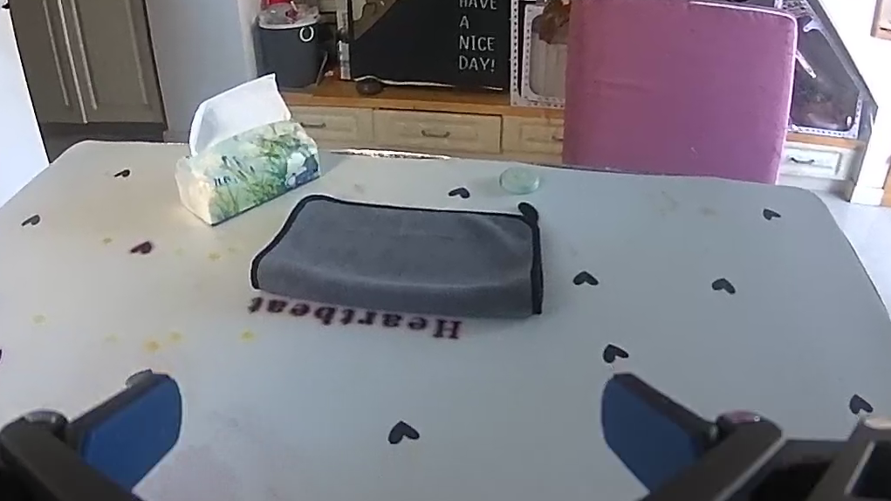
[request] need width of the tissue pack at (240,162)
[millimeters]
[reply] Something like 179 millimeters.
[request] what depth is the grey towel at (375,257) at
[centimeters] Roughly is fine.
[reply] Roughly 72 centimeters.
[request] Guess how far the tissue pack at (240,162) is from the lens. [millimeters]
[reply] Roughly 807 millimeters from the viewpoint.
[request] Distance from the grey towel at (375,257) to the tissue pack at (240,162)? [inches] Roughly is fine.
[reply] Roughly 9 inches.
